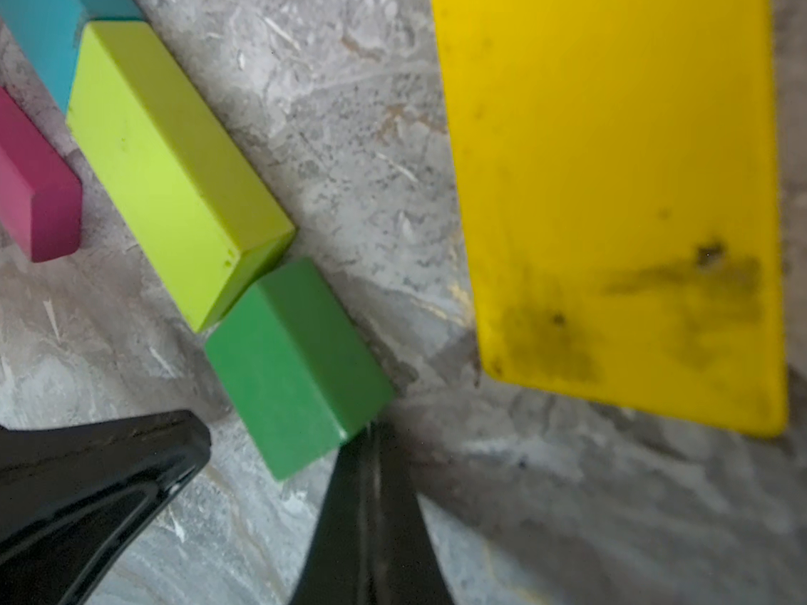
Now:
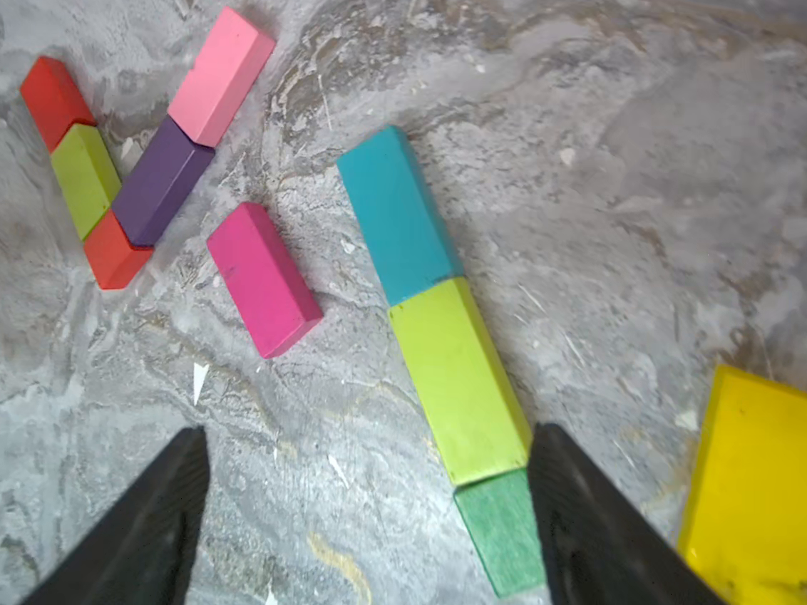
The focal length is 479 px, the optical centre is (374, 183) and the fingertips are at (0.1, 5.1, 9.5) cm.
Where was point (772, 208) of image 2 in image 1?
out of view
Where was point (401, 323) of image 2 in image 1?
[77, 133]
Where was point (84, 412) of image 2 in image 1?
[19, 389]
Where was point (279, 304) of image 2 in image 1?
[12, 183]
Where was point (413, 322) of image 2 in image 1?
[84, 122]
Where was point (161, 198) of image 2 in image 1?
out of view
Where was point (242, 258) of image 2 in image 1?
out of view
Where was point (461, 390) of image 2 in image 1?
[152, 193]
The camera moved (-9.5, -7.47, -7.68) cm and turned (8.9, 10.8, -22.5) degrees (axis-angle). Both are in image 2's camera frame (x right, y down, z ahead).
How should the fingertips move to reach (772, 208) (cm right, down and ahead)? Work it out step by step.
Same point in image 1: out of view, so can't triangulate
Depth by eye ≈ 14.6 cm
Right of the camera = (x - centre x) * depth / focal length = (772 - 374) * 14.6 / 479 = 12.1 cm
Down from the camera = (y - centre y) * depth / focal length = (208 - 183) * 14.6 / 479 = 0.8 cm
Offset = (right, down, depth) - fingertips = (12.1, 0.8, 14.6) - (0.1, 5.1, 9.5) = (12.0, -4.3, 5.1) cm
Would closing now pinch that exact spot? no
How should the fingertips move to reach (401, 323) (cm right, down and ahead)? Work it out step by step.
Same point in image 1: (77, 133)
Lens distortion: small
Without the rotation = (77, 133) rotated by (-8.9, -10.8, 22.5) degrees = (-19, 62)
Parallax in x = -19 - 401 = -420 px
Pixels from centre = -19 - 374 = -393 px
Depth = (focal length * move right - pixels from centre * move ahead) / parallax = (479 * (-9.5) - (-393) * (-7.68)) / (-420) = (-4550.5 - 3018.24) / (-420) = -7568.74 / (-420) = 18.0 cm
Right of the camera ≈ 1.0 cm
Down from the camera ≈ 4.9 cm
Offset = (right, down, depth) - fingertips = (1.0, 4.9, 18.0) - (0.1, 5.1, 9.5) = (0.9, -0.2, 8.5) cm
Would closing now pinch that exact spot? no
